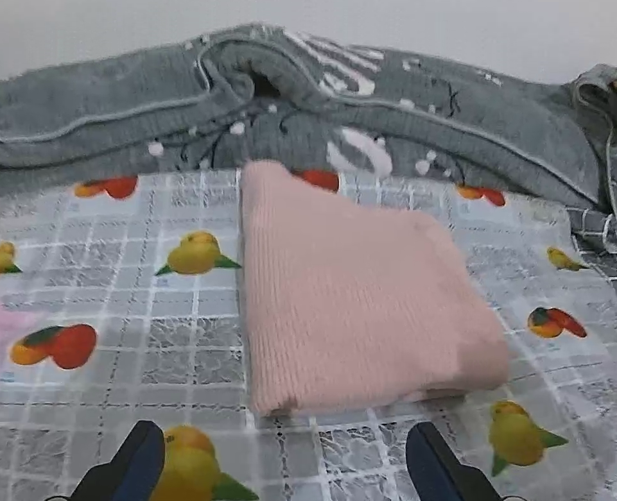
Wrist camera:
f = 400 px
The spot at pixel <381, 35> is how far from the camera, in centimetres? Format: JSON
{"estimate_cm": 76.5}
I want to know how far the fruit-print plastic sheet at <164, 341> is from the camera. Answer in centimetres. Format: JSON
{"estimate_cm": 29.8}
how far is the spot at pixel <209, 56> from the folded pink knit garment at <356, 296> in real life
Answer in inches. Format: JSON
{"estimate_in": 15.6}
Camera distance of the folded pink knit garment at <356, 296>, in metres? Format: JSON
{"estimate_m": 0.306}
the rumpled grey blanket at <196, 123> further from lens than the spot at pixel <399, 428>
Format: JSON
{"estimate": true}
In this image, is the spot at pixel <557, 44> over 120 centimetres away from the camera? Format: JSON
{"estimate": false}
